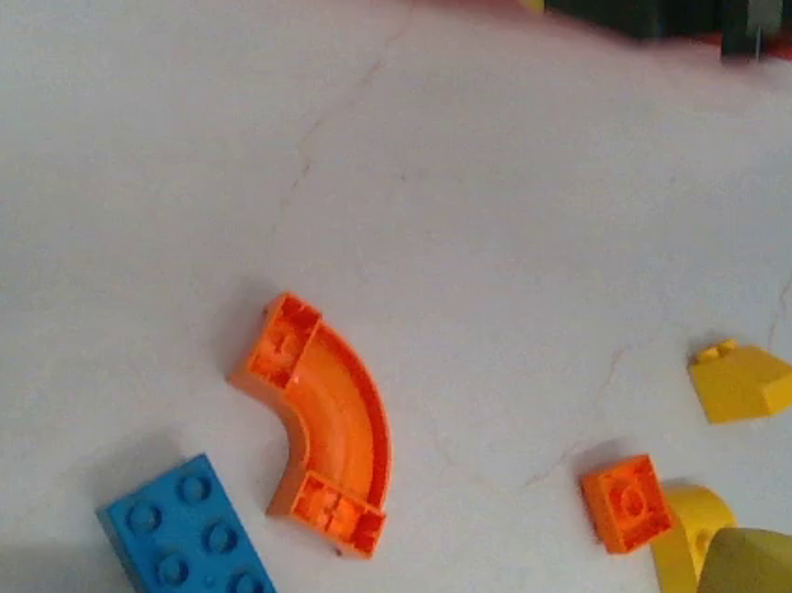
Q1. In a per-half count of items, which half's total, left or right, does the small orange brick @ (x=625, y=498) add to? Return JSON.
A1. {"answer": "right"}

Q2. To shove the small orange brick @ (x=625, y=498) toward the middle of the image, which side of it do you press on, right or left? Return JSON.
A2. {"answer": "right"}

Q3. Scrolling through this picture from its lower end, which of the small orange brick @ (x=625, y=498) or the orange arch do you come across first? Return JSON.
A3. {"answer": "the small orange brick"}

